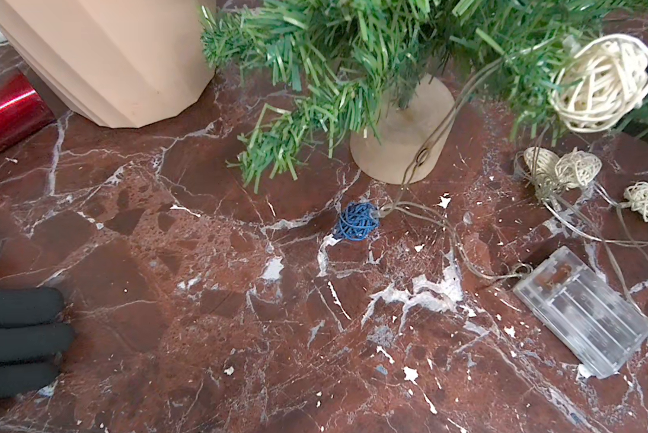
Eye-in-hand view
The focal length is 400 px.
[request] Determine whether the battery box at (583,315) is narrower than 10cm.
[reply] yes
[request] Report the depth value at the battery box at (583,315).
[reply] around 28.2cm
